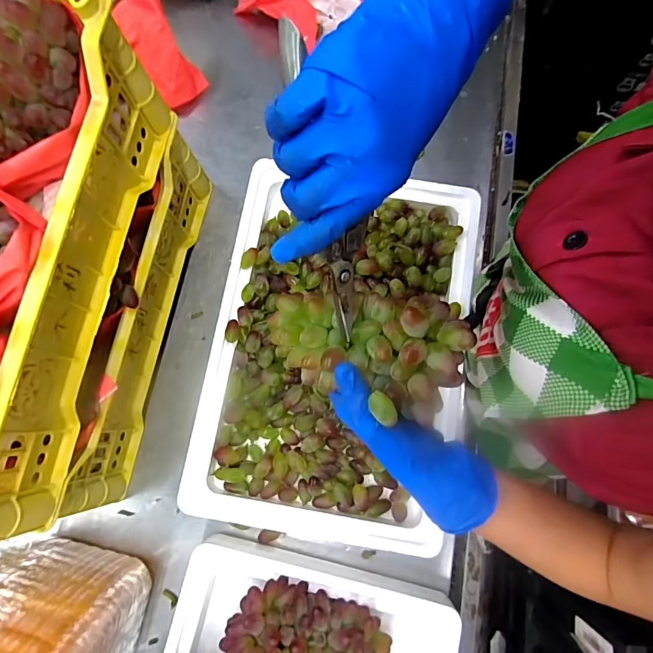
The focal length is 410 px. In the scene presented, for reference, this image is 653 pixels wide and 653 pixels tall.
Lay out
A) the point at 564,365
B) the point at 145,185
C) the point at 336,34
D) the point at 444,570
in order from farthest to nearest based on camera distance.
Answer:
1. the point at 444,570
2. the point at 145,185
3. the point at 564,365
4. the point at 336,34

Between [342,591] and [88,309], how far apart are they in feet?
1.28

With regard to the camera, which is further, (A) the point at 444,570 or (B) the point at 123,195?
(A) the point at 444,570

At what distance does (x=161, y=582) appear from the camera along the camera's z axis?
1.594 ft

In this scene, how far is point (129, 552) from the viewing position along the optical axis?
1.603ft

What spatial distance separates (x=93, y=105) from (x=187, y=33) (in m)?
0.41

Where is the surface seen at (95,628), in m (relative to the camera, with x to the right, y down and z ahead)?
(-0.203, 0.267, 0.353)

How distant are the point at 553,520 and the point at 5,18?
0.57m

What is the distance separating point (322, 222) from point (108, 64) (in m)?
0.30

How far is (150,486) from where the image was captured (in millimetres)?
511

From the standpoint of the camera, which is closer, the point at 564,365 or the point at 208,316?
the point at 564,365

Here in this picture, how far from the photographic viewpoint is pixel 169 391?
0.53m

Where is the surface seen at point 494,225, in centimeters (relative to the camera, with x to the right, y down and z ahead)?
(22.5, -13.3, 54.6)

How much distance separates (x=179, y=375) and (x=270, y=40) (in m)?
0.54

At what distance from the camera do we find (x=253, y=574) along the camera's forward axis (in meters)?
0.44

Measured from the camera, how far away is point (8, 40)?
331mm

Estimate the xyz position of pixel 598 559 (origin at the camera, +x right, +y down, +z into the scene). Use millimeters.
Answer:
(199, 170, 284)

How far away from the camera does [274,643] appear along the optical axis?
14.35 inches

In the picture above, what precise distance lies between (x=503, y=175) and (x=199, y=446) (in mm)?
526

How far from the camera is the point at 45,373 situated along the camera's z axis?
0.36 meters

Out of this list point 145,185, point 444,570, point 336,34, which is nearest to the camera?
point 336,34

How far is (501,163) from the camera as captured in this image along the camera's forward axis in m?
0.56

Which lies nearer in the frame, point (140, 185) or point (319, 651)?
point (319, 651)
